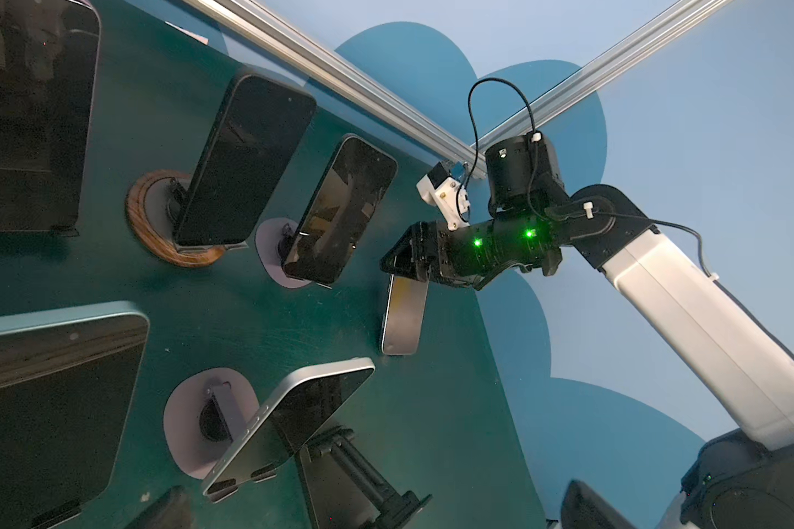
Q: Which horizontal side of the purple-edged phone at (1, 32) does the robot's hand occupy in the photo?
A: Right
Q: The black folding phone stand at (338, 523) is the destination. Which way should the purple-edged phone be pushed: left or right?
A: Right
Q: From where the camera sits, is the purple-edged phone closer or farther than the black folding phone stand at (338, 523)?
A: Closer
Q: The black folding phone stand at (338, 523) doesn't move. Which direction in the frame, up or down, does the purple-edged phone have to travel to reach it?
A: Down
